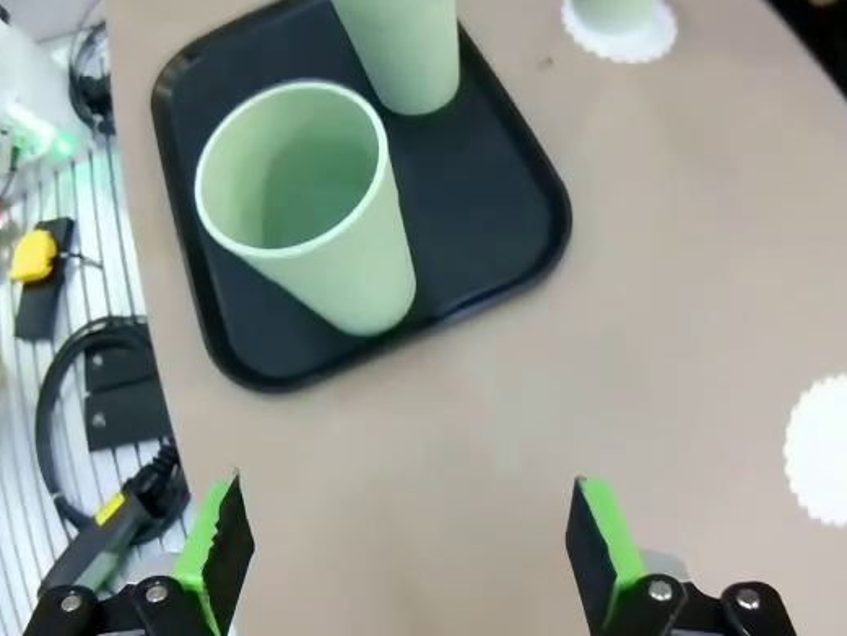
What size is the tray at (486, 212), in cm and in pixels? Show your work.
True span: about 26.0 cm
Opposite edges: (181, 240), (509, 100)
Span in the image = sqrt((509 - 181)^2 + (240 - 100)^2) = 357 px
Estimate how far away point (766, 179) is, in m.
0.36
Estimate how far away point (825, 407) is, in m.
0.31
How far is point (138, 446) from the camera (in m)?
0.55
